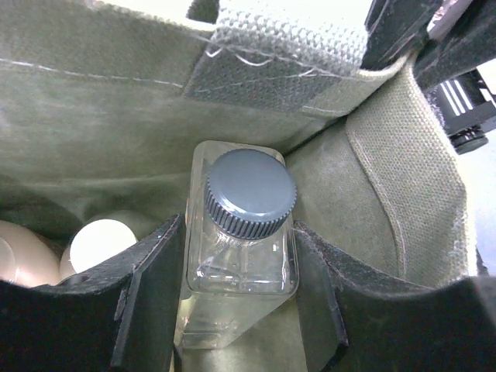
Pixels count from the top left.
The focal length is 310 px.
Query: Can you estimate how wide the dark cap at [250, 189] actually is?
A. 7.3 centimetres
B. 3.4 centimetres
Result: B
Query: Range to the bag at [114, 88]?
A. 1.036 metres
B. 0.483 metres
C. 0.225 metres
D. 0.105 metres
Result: D
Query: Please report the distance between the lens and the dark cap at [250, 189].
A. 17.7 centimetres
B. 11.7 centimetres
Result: B
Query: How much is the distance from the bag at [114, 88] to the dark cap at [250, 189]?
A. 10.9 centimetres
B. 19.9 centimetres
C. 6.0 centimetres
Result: C
